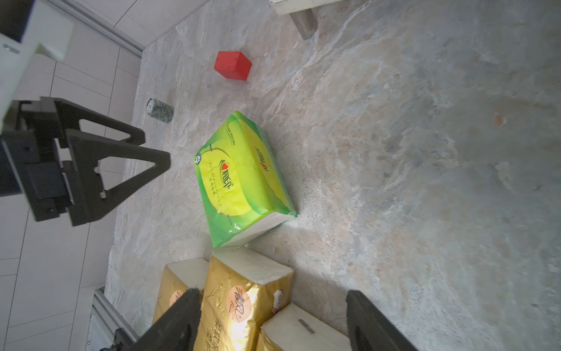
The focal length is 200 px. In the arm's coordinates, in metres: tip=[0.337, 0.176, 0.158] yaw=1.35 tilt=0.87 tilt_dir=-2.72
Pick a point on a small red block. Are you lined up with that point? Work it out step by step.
Small red block: at (232, 65)
Spot straight below the gripper: (350, 259)
Error right in the picture ≈ -0.156 m
Error up in the picture ≈ 0.272 m
Picture right, in the arm's axes = (cos(yaw), sin(yaw)) = (cos(1.35), sin(1.35)) = (0.219, 0.976)
Picture up, in the arm's axes = (-sin(yaw), cos(yaw)) = (-0.976, 0.219)
Move = error right × picture right + error up × picture up = -0.156 × (0.219, 0.976) + 0.272 × (-0.976, 0.219) = (-0.300, -0.093) m
New position = tip + move = (0.337, 0.176) + (-0.300, -0.093) = (0.037, 0.083) m
Distance to move = √((-0.300)² + (-0.093)²) = 0.314 m
Lined up (within 0.02 m)? 0.314 ≥ 0.02, so no
